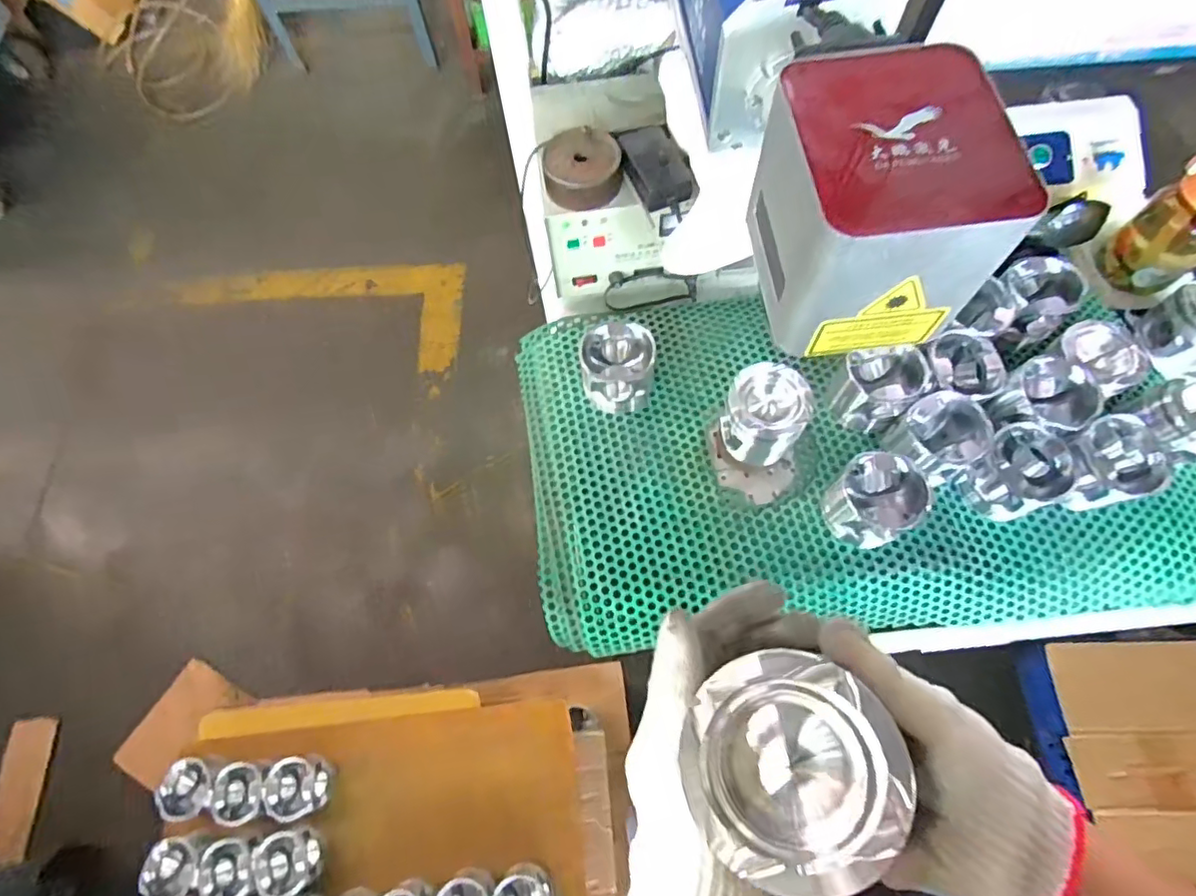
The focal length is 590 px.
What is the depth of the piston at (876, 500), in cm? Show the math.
Endpoints: (828, 529), (918, 469)
True size ≈ 10.6 cm
Size in the image = √((918 - 828)² + (529 - 469)²) = 108 px
Distance from the camera = focal length × true size / size in the image = 590 × 10.6 / 108 = 57.9 cm
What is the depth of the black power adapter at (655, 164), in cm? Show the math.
Endpoints: (640, 127), (674, 209)
True size ≈ 9.2 cm
Size in the image = √((674 - 640)² + (209 - 127)²) = 89 px
Distance from the camera = focal length × true size / size in the image = 590 × 9.2 / 89 = 61.0 cm
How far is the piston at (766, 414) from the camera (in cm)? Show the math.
Endpoints: (764, 361), (764, 467)
True size ≈ 10.6 cm
Size in the image = 467 - 361 = 106 px
Distance from the camera = focal length × true size / size in the image = 590 × 10.6 / 106 = 59.0 cm
